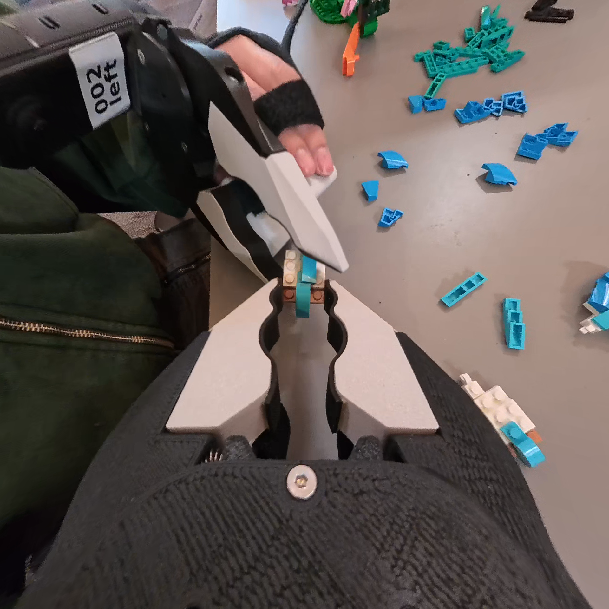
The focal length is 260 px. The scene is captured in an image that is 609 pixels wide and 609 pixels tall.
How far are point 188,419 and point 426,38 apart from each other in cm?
41.6

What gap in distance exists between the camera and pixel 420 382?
0.075 metres

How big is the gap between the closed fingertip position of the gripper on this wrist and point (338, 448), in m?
0.104

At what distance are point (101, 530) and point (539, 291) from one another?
23.5cm

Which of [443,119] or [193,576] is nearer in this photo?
[193,576]

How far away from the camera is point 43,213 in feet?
0.647

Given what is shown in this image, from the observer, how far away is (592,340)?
155 mm

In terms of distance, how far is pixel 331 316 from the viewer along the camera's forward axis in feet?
0.343

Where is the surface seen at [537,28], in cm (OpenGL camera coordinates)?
(23.2, 27.5, -25.5)

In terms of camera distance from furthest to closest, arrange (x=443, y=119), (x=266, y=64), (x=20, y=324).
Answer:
(x=443, y=119) → (x=20, y=324) → (x=266, y=64)

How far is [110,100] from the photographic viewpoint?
5.61 inches

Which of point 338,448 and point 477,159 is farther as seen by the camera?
point 477,159

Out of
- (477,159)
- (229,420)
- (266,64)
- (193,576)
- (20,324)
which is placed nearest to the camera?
(193,576)

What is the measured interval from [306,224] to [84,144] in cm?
25.8

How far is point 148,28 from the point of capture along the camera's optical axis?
124 mm

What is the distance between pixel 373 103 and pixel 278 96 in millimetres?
177

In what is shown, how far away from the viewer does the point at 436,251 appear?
0.191m

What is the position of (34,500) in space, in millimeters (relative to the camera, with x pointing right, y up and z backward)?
(-150, -109, -142)

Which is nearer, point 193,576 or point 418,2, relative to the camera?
point 193,576

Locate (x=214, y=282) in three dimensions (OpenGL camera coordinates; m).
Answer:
(-0.075, 0.018, -0.214)

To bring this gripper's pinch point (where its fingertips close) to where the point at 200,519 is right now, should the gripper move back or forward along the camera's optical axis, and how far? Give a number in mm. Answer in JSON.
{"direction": "back", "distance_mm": 108}

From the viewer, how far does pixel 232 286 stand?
0.210 meters

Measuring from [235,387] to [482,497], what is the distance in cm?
6.2

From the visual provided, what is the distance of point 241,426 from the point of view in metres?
0.067

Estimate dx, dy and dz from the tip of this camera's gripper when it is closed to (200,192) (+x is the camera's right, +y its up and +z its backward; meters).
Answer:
(-0.069, 0.061, -0.017)

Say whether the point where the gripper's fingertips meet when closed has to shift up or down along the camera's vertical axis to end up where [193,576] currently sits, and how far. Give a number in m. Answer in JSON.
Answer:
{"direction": "down", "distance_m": 0.055}

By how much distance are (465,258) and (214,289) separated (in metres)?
0.195
